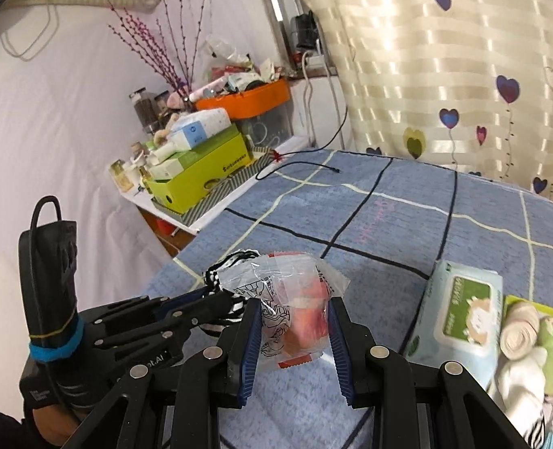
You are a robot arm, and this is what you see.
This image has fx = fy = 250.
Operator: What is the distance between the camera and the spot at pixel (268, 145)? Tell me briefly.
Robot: Seen from the camera, the spot at pixel (268, 145) lies at a depth of 76.7 centimetres.
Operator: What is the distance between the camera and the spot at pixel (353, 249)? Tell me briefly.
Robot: Seen from the camera, the spot at pixel (353, 249) lies at a depth of 36.6 centimetres.
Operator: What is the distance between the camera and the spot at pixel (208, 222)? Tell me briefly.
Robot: Seen from the camera, the spot at pixel (208, 222) lies at a depth of 56.0 centimetres.
